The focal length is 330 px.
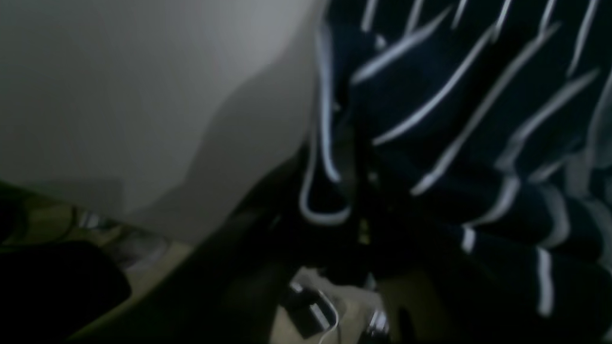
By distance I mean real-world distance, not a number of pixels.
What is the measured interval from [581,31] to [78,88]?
296 millimetres

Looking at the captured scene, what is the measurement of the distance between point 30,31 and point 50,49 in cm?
1.4

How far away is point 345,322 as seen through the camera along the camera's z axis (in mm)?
922

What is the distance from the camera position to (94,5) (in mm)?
187

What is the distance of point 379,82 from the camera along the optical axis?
0.18 m

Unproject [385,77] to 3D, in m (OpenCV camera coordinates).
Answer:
(0.044, -0.053, 0.177)

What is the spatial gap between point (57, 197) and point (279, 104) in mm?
134

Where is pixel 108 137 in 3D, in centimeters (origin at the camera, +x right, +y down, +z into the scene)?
(-10.9, -1.9, 19.0)

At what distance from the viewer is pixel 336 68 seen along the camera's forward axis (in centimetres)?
17.9

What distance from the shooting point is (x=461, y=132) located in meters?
0.18

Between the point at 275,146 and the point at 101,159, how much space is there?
0.10 metres

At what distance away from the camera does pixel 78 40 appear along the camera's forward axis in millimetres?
188

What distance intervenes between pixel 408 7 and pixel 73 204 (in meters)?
0.22

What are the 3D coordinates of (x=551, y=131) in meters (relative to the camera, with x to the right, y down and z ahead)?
(0.148, -0.025, 0.182)

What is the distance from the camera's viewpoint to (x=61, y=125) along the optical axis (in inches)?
7.48

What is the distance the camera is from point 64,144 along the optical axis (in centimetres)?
19.1

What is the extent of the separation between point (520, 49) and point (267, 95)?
15.2 centimetres

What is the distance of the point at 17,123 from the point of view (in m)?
0.19
